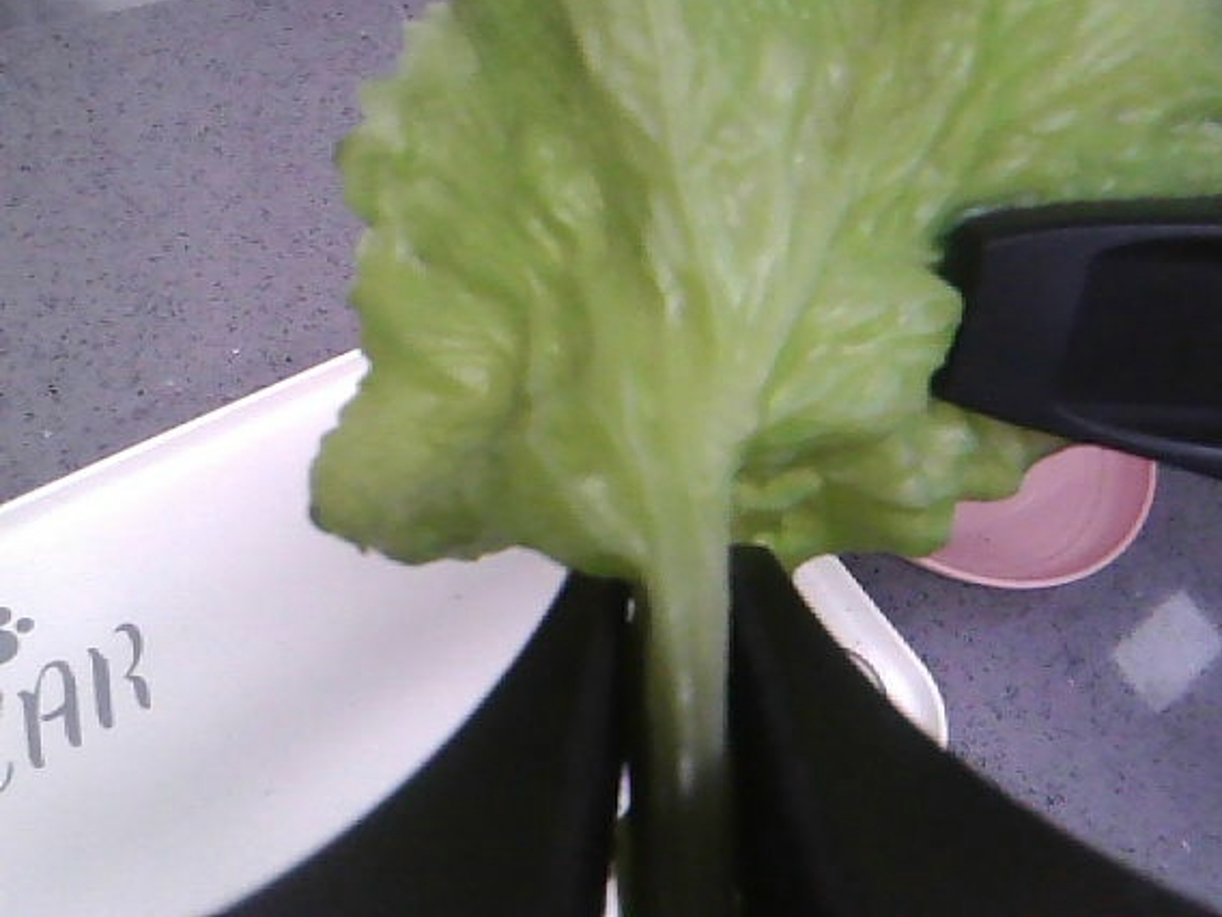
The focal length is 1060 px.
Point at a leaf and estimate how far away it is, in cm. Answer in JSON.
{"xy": [732, 207], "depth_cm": 10.6}
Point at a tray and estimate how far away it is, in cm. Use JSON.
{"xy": [239, 748], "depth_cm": 34.8}
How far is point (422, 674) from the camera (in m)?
0.376
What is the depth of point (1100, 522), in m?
0.486
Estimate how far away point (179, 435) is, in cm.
39.6
